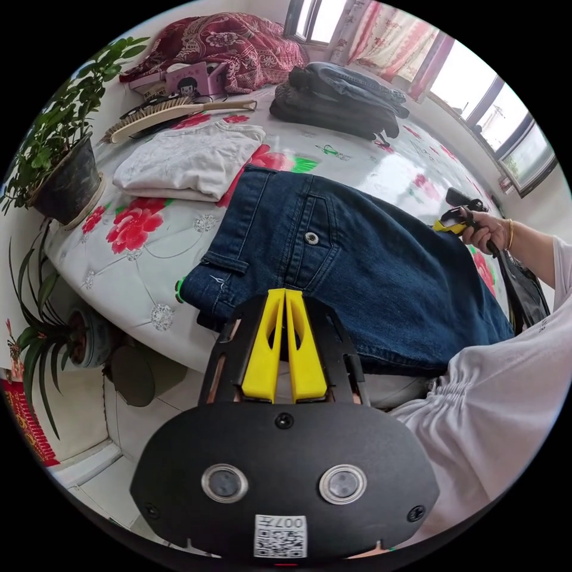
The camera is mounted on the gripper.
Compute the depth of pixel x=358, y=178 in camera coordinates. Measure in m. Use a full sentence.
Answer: In this image, the depth of pixel x=358, y=178 is roughly 0.335 metres.
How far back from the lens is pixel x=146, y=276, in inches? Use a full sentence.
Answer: The depth of pixel x=146, y=276 is 8.2 inches.
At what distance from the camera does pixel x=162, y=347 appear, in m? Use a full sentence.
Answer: The depth of pixel x=162, y=347 is 0.198 metres.
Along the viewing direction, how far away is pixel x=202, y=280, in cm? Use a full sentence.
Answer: The z-distance from the camera to pixel x=202, y=280 is 17.0 centimetres.
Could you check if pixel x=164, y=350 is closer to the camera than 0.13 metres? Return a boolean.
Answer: false
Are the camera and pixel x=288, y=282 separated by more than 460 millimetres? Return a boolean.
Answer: false
